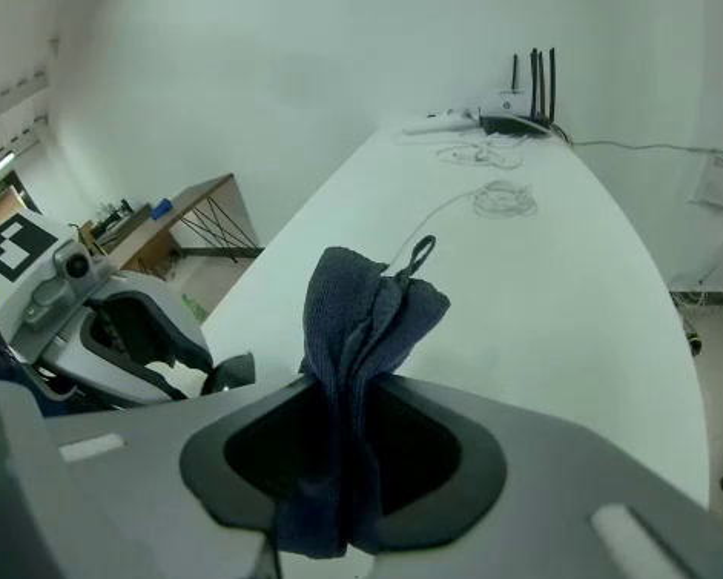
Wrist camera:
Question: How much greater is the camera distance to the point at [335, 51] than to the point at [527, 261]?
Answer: 12.4 inches.

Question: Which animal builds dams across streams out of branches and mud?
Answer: Beavers build dams out of branches and mud.

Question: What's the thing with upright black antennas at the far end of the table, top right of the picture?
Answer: It looks like a Wi-Fi router.

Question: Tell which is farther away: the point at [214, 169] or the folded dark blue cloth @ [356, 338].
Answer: The point at [214, 169].

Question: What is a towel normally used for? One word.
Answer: Drying

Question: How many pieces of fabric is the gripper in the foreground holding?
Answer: It is holding one piece of fabric.

